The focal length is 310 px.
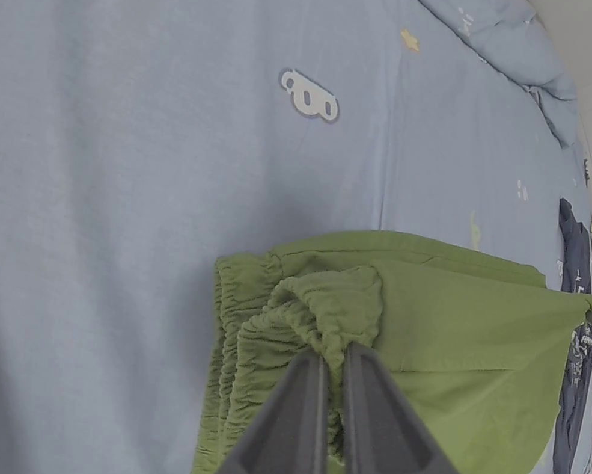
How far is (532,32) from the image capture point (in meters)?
0.47

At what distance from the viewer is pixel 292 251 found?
0.543 ft

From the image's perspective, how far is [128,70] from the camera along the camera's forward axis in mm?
149

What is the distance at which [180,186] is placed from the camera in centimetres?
16.1

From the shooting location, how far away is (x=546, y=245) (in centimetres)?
45.7

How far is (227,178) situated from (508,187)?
0.41 metres

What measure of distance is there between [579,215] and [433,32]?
737 millimetres

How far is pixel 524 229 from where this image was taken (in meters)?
0.40

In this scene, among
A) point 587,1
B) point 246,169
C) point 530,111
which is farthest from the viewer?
point 587,1

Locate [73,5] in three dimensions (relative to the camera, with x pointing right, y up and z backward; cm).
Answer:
(-13.5, 12.7, -13.0)

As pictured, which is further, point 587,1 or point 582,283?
point 587,1

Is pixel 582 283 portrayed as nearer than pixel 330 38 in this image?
No

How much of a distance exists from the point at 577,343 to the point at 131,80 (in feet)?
2.87

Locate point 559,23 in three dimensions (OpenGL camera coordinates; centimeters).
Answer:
(132.0, 104.6, -99.0)

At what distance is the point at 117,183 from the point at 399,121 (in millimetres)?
234

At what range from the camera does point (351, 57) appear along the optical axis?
24.2 centimetres

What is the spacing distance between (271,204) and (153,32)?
129mm

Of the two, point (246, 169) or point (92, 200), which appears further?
point (246, 169)

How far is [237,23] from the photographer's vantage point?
187mm

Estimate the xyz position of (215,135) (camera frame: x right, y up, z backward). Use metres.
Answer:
(-0.048, 0.058, -0.173)

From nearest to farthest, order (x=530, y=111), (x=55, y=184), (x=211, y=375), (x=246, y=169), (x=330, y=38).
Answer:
(x=55, y=184) → (x=211, y=375) → (x=246, y=169) → (x=330, y=38) → (x=530, y=111)

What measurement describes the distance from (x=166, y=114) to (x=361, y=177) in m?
0.14

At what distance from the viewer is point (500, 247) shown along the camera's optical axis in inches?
13.56
